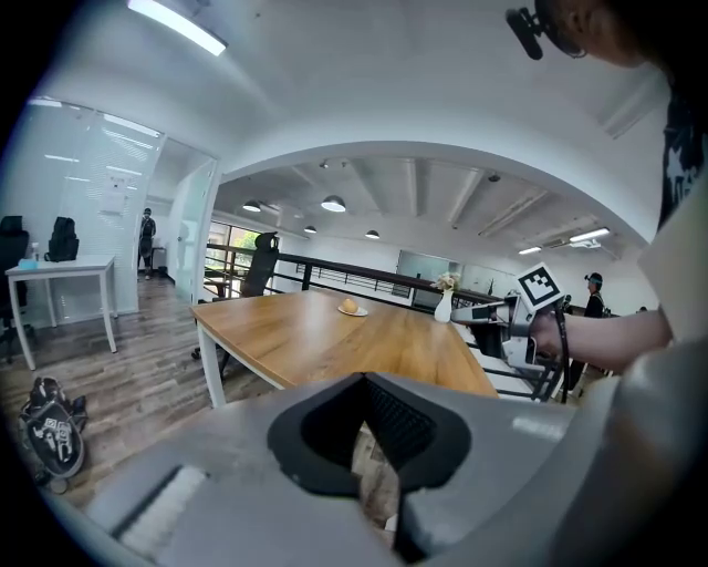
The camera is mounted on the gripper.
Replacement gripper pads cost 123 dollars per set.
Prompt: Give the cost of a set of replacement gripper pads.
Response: 123 dollars

Prompt: How far back from the lens is the food at (350, 306)?
Response: 0.79m

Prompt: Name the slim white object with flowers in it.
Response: a vase

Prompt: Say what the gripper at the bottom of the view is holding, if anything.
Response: nothing

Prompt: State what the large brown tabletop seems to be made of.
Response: wood

Prompt: In this image, is the spot at (401, 258) over 4.6m away from the camera?
Response: Yes

Prompt: depth of the spot at (364, 142)
Response: 1.28m

Prompt: is the camera less than 0.8m away from the spot at (311, 160)
Response: No

